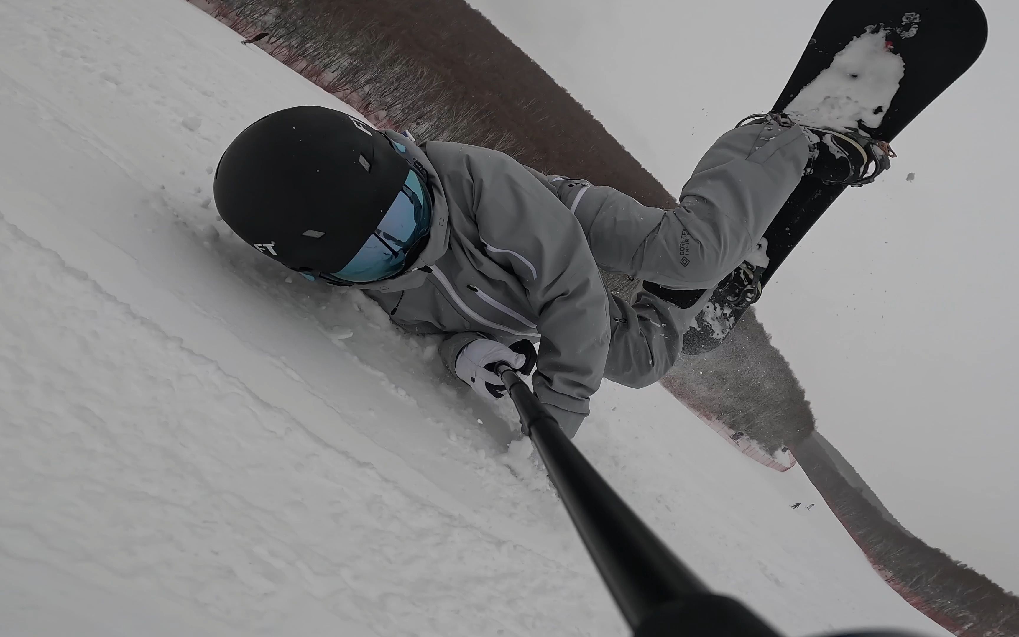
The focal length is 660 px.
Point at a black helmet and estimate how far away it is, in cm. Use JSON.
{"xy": [323, 194], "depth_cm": 80.0}
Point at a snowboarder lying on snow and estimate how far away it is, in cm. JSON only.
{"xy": [515, 239], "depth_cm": 95.7}
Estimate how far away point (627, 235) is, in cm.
112.3
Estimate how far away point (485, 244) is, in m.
0.981
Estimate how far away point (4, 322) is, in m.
0.557
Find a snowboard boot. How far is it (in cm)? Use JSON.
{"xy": [836, 152], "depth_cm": 127.9}
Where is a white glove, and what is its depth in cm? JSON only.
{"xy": [485, 366], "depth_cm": 102.9}
